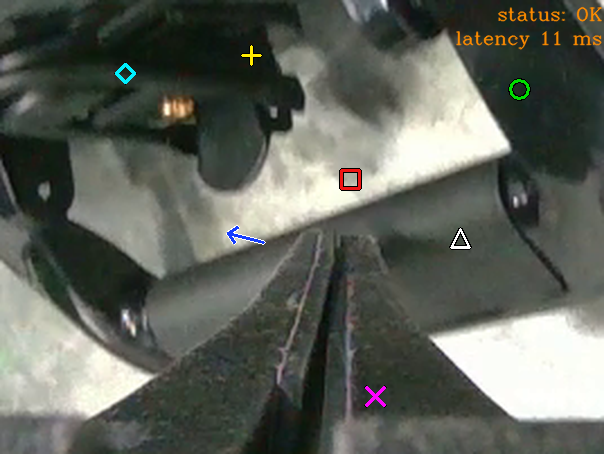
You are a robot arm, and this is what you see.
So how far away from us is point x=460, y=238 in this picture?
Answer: ~5.8 inches
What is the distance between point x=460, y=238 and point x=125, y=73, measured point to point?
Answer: ~2.1 inches
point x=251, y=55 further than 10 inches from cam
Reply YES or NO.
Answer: NO
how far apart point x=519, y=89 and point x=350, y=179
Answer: ~2.7 inches
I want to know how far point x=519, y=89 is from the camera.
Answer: ~4.7 inches
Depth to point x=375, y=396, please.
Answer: ~3.3 inches
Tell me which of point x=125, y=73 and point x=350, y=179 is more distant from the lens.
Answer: Point x=350, y=179
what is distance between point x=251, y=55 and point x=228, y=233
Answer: ~2.6 inches
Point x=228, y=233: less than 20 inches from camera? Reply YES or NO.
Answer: YES
